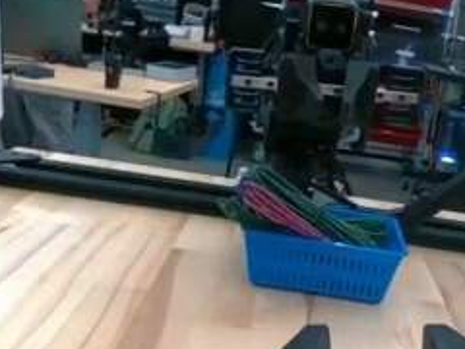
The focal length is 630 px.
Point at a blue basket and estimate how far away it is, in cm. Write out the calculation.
Location: (320, 268)
Edge pixels: (246, 238), (399, 261)
Apparent span = sqrt((399 - 246)^2 + (261 - 238)^2) = 155 px
True span: about 14.0 cm
Distance from the camera = focal length * true span / apparent span = 630 * 14.0 / 155 = 56.9 cm
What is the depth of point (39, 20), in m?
2.215
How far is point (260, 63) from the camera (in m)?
0.585
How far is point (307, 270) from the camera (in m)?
0.577
